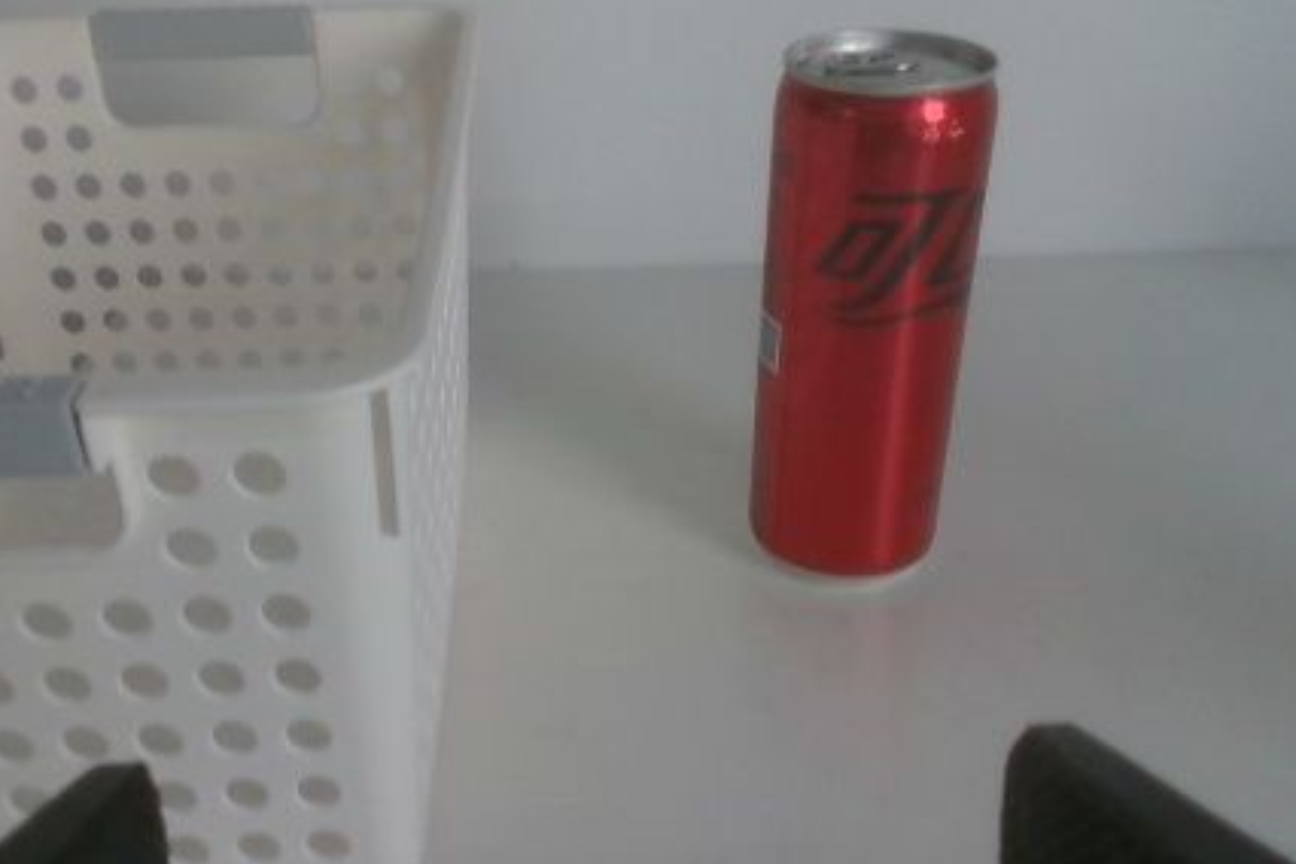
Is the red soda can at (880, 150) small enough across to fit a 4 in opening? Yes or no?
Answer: Yes
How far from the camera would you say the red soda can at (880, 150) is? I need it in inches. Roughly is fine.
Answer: 13 in
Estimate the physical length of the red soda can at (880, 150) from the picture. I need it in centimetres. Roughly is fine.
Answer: 15 cm
